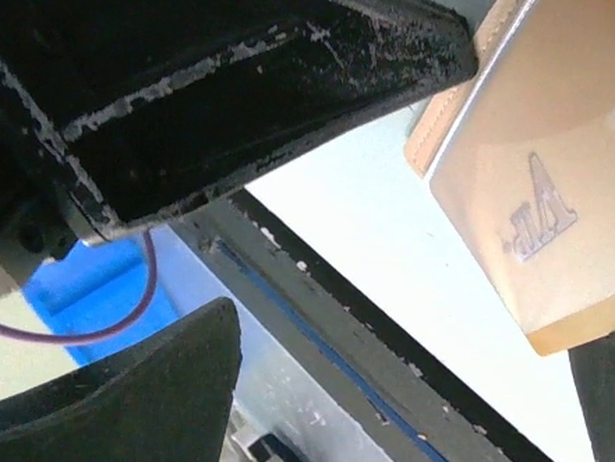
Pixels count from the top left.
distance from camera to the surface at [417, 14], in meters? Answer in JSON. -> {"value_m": 0.115}
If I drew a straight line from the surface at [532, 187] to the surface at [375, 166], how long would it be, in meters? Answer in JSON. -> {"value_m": 0.081}
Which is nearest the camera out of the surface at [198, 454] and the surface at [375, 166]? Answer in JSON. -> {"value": "surface at [198, 454]"}
